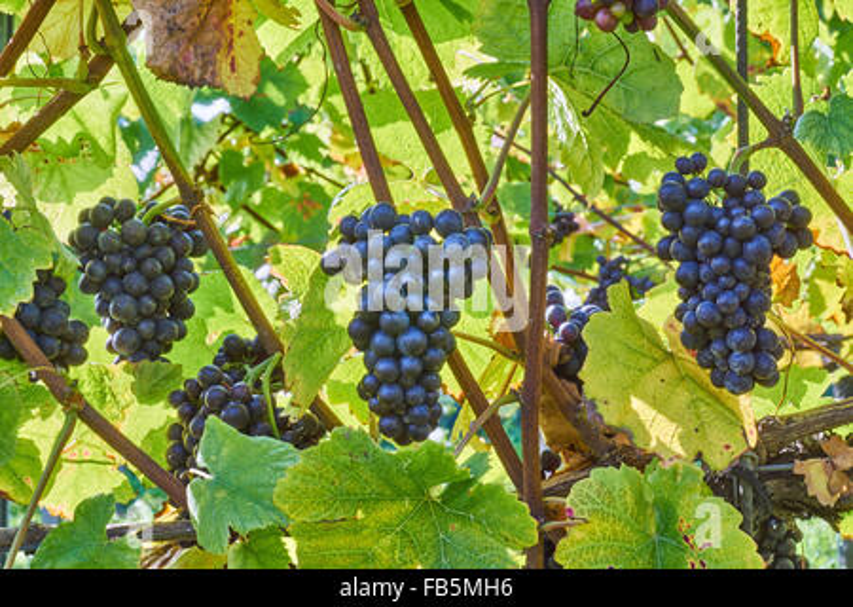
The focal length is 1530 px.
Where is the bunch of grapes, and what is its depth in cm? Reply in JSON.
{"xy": [728, 266], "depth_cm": 88.0}
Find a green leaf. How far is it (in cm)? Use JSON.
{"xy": [397, 509], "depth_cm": 86.0}
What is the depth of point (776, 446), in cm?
99.7
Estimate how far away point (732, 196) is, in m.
0.903
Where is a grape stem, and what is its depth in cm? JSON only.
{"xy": [503, 156], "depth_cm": 91.2}
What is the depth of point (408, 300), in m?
0.813
